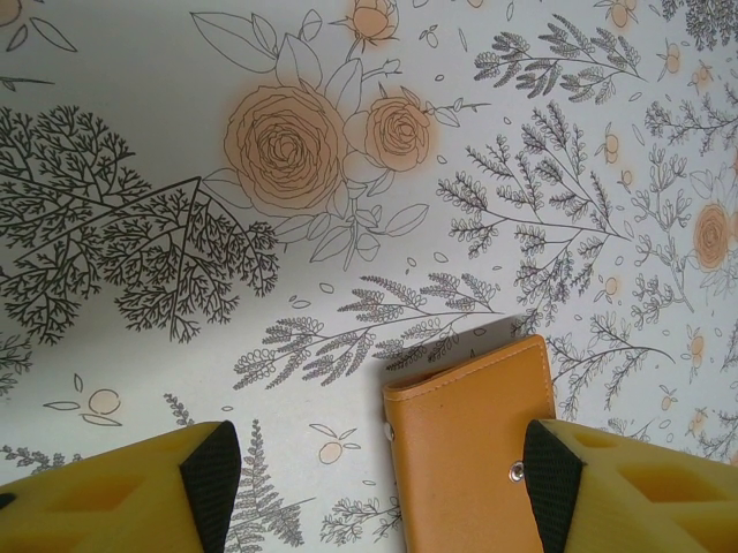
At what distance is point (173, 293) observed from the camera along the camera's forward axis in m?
0.129

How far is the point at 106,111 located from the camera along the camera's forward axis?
0.118 m

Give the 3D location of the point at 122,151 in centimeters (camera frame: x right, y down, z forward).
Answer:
(-6.8, -3.4, 12.0)

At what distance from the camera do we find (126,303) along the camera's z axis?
124 mm

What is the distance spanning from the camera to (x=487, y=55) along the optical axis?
0.176 meters

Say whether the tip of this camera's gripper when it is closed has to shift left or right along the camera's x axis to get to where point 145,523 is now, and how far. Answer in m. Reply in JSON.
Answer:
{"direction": "left", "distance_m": 0.032}

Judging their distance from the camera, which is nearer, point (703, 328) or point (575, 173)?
point (575, 173)

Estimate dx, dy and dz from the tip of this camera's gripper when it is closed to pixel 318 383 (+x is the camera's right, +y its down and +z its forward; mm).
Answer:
(-20, 2, 59)

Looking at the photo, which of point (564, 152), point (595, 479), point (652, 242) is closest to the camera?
point (595, 479)

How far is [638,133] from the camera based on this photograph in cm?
22.5

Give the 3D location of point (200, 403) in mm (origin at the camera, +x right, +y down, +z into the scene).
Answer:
(-52, 38, 135)

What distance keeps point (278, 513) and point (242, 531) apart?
12 mm

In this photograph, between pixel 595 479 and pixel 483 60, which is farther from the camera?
pixel 483 60

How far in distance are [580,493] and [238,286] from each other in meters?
0.105

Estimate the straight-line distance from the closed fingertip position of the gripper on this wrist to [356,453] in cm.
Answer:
7.5

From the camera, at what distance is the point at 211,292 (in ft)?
0.440

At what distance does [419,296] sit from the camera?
0.556ft

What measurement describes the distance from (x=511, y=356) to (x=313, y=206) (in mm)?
97

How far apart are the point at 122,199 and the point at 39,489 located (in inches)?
3.12

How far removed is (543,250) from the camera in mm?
199

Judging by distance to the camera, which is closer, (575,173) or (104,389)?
(104,389)

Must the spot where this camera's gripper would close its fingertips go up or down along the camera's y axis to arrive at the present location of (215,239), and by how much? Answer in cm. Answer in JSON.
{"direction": "up", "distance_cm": 4.6}

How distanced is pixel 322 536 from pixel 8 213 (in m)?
0.138

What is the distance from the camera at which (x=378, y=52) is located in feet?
0.505

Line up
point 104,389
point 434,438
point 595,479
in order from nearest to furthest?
point 595,479 → point 104,389 → point 434,438

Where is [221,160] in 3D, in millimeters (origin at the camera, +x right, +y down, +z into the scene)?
(-45, -35, 133)

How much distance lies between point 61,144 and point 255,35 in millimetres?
62
